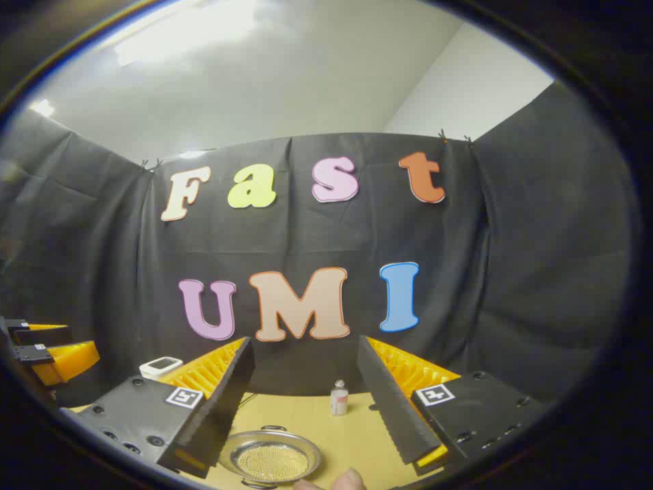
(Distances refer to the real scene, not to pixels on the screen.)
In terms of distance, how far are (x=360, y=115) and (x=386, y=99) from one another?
0.385m

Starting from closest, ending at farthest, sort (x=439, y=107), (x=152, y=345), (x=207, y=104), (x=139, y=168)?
1. (x=152, y=345)
2. (x=139, y=168)
3. (x=439, y=107)
4. (x=207, y=104)

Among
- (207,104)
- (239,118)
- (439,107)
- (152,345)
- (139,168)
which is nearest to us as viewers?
(152,345)

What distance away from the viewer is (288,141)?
100.4 centimetres

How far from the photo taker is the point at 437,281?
2.712 ft

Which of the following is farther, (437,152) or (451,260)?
(437,152)

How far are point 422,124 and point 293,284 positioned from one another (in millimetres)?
1733

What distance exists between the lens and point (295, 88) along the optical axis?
1486 millimetres

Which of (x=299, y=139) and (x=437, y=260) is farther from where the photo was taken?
(x=299, y=139)

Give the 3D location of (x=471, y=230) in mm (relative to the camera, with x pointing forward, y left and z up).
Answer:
(843, -665, 80)

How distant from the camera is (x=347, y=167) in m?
0.981

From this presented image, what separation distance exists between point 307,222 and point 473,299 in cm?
83.1

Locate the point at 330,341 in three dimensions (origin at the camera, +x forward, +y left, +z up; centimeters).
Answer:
(77.5, -2.4, -42.3)

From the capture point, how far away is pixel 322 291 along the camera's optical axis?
0.807 metres

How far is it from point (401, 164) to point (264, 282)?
2.902 ft

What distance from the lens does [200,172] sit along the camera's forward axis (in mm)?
953

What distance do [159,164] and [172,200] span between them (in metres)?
0.396

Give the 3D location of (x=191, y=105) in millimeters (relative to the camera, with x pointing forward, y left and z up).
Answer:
(1319, 1189, 1481)

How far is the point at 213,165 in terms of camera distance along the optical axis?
0.978 meters

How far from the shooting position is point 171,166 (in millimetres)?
992

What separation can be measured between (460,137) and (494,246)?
0.829 meters

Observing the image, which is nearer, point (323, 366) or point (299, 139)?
point (323, 366)

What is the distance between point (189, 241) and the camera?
0.846 m
